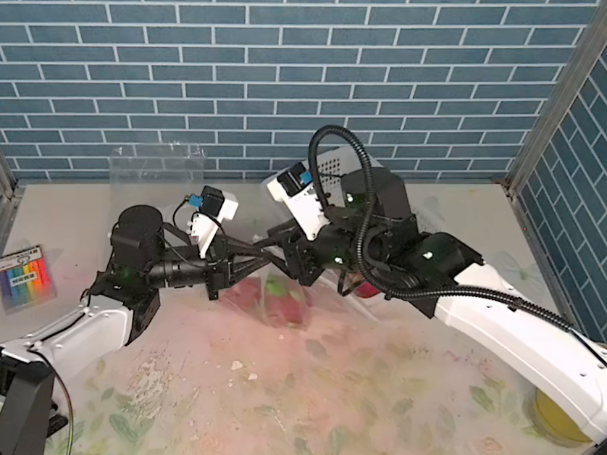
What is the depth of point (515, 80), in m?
1.069
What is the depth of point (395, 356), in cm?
95.7
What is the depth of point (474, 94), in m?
1.092
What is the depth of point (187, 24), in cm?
96.8
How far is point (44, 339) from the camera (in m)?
0.536
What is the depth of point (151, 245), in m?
0.687
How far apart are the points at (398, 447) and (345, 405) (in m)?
0.106
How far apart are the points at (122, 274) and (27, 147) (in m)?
0.645
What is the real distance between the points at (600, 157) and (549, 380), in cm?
70.0
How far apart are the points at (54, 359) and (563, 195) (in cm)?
105.4
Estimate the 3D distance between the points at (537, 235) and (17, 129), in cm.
117.7
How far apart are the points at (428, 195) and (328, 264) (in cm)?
64.6
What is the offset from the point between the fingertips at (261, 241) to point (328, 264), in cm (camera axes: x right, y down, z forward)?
8.1, 2.6, -9.3
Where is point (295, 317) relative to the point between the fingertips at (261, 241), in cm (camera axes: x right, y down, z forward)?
6.3, 12.9, 13.0
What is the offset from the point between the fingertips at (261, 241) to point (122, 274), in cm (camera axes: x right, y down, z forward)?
-18.3, 4.2, -6.2
